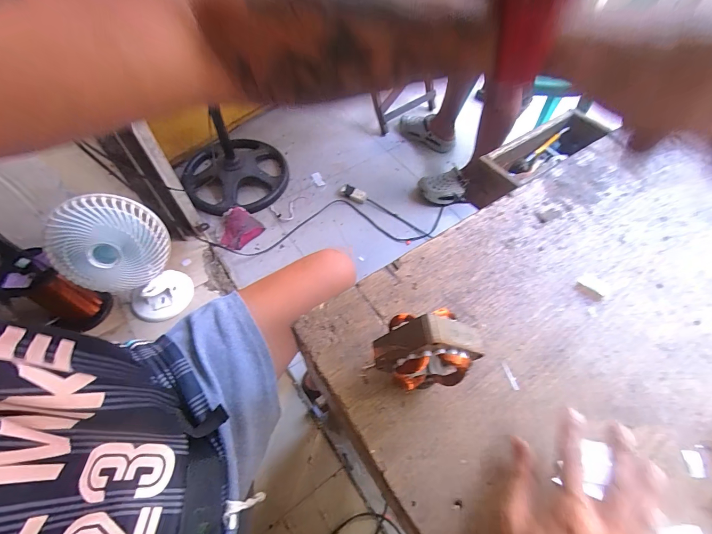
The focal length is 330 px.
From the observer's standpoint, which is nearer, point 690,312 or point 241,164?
point 690,312

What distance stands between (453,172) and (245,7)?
3.966 feet

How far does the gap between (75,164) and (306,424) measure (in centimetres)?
79.6

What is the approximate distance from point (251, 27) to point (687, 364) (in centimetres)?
52.0

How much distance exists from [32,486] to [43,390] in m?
0.073

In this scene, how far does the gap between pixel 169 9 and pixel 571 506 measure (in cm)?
41.7

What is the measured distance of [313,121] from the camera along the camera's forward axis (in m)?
1.514

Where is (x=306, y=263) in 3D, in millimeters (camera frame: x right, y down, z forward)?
(-83, -7, 555)

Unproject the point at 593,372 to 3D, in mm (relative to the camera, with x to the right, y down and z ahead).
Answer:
(256, 113, 353)

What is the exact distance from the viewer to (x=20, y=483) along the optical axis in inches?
8.61

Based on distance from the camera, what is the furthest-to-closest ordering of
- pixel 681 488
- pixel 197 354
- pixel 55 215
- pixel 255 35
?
1. pixel 55 215
2. pixel 197 354
3. pixel 681 488
4. pixel 255 35

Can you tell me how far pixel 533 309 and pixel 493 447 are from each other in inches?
6.45

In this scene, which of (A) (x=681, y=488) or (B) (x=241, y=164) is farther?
(B) (x=241, y=164)

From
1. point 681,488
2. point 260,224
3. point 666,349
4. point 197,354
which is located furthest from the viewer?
point 260,224

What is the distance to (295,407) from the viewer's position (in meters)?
0.781

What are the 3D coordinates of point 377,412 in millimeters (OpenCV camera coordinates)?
(21, 143, 324)

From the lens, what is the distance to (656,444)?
1.048 feet

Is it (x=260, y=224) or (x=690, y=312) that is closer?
(x=690, y=312)

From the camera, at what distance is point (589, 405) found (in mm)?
335

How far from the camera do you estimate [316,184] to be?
1.412 meters

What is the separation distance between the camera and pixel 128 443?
300 millimetres

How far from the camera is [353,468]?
0.859 meters

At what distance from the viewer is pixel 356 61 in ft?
0.675
